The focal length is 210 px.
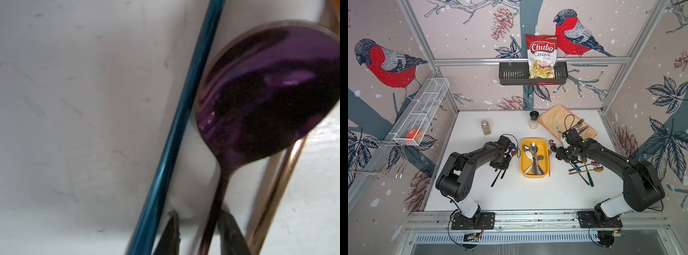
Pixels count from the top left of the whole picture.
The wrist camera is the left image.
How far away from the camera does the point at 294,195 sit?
8.5 cm

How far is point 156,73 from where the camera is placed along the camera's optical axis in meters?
0.072

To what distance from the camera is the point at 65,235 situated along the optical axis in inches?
4.27

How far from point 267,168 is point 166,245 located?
46 millimetres

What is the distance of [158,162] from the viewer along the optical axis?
8.6 cm

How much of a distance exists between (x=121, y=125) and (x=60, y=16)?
1.51 inches

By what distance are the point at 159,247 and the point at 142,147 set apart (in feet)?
0.109

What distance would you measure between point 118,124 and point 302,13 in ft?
0.237

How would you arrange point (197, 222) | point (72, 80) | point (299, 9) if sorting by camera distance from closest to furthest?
point (299, 9) → point (72, 80) → point (197, 222)

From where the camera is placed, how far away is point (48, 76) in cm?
7.8

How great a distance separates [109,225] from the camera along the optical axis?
10.3cm

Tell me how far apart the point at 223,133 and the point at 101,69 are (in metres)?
0.046

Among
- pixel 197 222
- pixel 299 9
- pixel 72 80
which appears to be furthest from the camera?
pixel 197 222

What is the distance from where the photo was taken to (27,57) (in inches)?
2.98

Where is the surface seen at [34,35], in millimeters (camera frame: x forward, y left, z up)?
(72, 44, 28)

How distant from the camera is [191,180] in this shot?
0.088m

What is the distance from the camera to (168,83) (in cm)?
7.3

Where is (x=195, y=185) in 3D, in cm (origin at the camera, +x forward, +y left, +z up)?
(8.9, -1.1, -2.2)

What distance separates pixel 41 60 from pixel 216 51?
0.059 m

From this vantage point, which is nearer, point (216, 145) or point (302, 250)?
point (216, 145)

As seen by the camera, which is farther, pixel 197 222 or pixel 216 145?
pixel 197 222

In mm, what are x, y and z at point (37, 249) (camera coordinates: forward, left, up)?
(114, 61, -53)

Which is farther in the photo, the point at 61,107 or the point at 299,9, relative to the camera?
the point at 61,107
